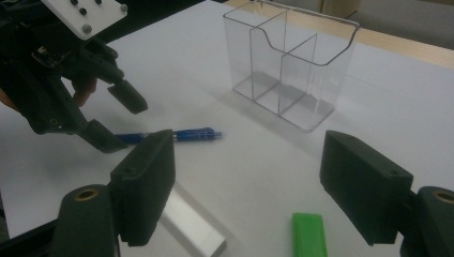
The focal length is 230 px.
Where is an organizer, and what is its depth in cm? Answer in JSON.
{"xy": [291, 64], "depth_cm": 21.8}
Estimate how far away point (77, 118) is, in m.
0.192
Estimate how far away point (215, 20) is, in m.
0.490
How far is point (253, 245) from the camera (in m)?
0.186
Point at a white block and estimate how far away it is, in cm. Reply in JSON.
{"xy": [195, 227], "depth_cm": 18.1}
